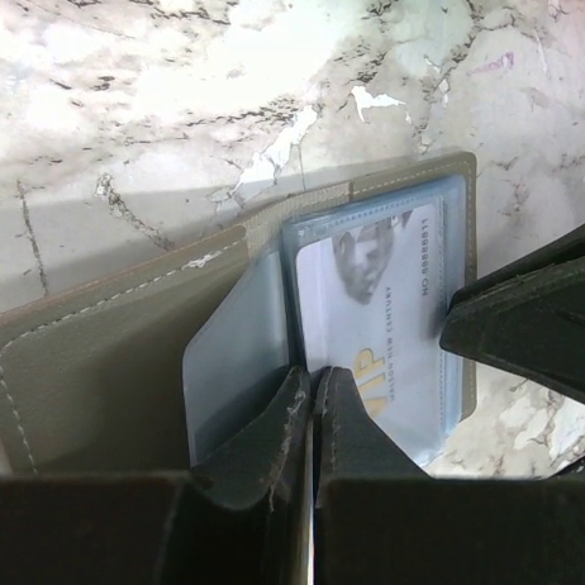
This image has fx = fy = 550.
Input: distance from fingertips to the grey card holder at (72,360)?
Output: 0.061 meters
